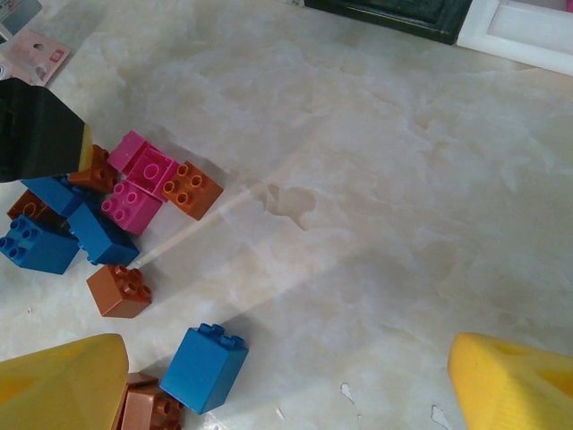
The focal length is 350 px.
Question: Scanning the image like a line of Arabic text, which would you come to first, the blue brick at 108,245 or the blue lego at 203,369?
Answer: the blue lego

Question: If the blue brick at 108,245 were mistakenly moved to exactly where the blue lego at 203,369 is, would it shift to the right or left?
Answer: right

